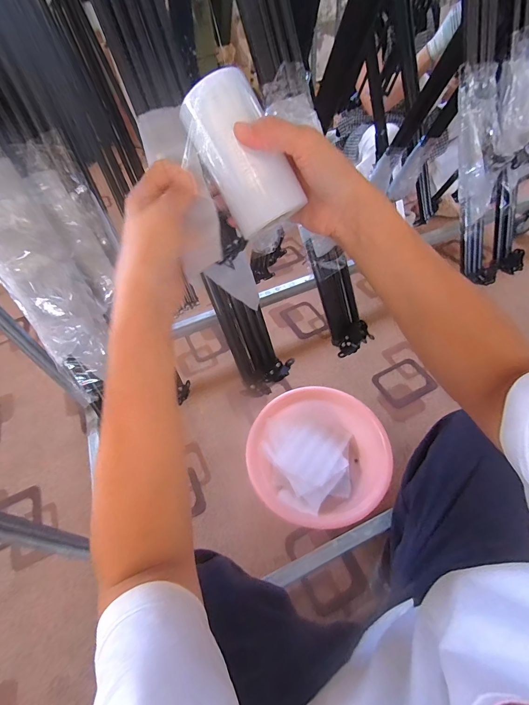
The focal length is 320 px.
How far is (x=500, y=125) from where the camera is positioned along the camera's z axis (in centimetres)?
38.0

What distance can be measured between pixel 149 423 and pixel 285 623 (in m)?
0.290

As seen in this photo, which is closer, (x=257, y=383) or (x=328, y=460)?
(x=257, y=383)

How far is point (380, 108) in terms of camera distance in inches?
28.64

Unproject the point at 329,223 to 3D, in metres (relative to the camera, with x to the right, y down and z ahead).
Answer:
(0.053, -0.105, 0.261)

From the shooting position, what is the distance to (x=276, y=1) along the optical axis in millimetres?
260

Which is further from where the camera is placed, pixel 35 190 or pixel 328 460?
pixel 328 460

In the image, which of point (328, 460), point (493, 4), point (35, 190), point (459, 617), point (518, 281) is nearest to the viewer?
point (459, 617)

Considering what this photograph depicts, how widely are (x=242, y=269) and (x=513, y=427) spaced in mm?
264

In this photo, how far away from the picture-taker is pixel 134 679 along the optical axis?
162 millimetres

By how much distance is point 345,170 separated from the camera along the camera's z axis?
235mm

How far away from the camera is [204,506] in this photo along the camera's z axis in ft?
2.823

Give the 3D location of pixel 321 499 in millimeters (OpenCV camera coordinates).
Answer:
(148, 385, 839)

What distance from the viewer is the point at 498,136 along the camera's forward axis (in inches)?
14.86

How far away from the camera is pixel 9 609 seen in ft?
2.613

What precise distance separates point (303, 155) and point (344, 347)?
0.716 ft

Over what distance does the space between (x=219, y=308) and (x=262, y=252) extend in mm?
372

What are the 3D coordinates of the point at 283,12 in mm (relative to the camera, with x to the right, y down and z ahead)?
(16, -281, 264)

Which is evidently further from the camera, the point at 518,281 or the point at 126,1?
the point at 518,281

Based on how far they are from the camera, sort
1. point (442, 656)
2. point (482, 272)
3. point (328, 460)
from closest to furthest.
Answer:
1. point (442, 656)
2. point (482, 272)
3. point (328, 460)

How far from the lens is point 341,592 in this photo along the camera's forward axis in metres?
0.749

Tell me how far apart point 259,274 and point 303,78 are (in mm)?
511

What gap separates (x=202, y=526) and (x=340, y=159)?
860 mm
